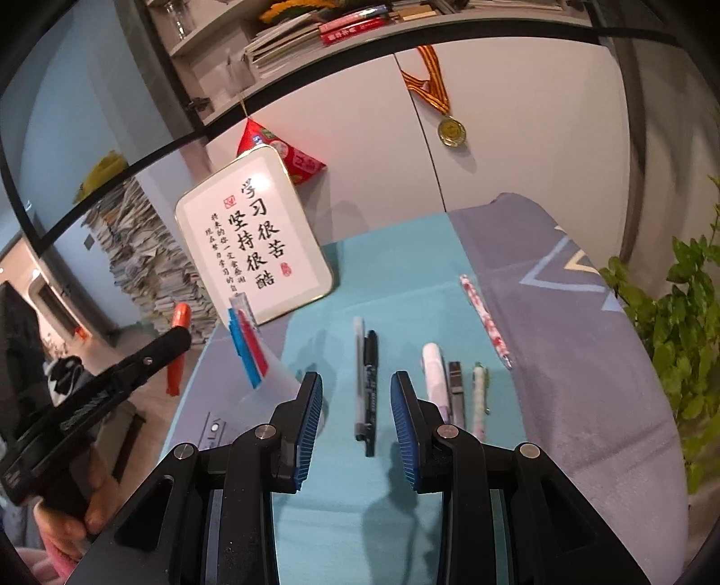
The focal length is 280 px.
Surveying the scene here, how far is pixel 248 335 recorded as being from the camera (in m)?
0.217

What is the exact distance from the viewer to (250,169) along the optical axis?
1.121ft

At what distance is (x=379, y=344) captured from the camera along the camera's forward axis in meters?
0.297

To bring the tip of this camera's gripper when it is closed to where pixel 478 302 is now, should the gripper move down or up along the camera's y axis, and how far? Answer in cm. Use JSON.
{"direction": "up", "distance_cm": 4.2}

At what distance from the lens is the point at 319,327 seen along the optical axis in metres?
0.351

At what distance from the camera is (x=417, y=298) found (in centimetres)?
32.4

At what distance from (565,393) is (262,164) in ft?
1.460

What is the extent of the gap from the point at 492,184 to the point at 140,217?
117.9 cm

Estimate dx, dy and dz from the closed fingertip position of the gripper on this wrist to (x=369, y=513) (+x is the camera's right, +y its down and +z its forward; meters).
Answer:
(0.008, 0.123, 0.043)

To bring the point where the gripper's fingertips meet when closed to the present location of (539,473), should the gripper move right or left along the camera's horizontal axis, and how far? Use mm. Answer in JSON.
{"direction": "right", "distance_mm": 48}

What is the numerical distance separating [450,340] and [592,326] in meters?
0.154

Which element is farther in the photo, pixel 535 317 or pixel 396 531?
pixel 535 317

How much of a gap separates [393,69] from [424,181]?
26.5cm

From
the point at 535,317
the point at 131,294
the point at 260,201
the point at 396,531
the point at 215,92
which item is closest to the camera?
the point at 396,531

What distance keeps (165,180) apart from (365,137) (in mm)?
550

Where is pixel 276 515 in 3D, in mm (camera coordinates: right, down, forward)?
(-73, 186, 189)

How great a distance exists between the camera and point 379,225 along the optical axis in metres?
0.669

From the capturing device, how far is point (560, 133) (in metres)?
0.391

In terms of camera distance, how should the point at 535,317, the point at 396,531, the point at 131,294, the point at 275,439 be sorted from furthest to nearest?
the point at 131,294 > the point at 535,317 > the point at 396,531 > the point at 275,439

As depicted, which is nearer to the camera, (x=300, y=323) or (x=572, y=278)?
(x=572, y=278)

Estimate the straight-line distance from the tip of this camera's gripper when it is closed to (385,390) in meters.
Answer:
0.134

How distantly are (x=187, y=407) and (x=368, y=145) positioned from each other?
0.598 meters

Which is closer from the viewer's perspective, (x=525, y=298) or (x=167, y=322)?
(x=525, y=298)

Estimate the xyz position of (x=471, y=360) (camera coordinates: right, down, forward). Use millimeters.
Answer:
(106, 49, 241)

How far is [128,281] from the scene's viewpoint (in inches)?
43.67

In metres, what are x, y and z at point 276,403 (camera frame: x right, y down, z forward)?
(-0.062, 0.073, 0.196)

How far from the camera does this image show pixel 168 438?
29.7 cm
